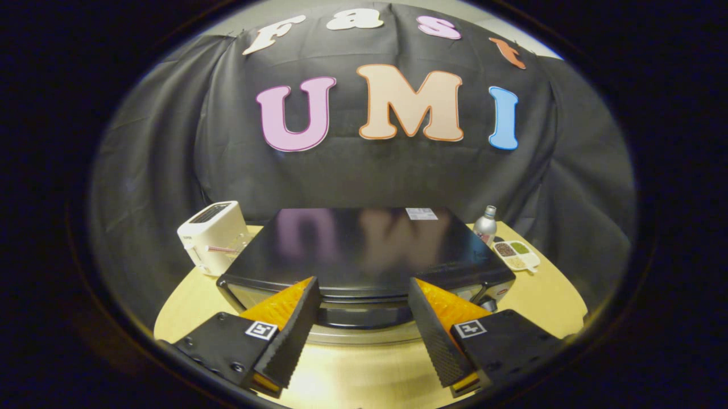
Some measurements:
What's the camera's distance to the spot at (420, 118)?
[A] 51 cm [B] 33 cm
A
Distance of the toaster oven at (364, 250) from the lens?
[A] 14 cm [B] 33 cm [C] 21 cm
C
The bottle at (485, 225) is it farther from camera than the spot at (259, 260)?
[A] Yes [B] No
A
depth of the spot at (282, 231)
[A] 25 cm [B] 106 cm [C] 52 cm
A
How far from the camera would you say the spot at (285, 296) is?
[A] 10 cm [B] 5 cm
A
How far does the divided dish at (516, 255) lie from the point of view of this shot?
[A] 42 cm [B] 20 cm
A
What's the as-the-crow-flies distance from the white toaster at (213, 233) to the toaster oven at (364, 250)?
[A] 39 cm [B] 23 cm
A
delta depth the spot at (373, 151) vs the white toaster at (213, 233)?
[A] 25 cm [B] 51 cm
A
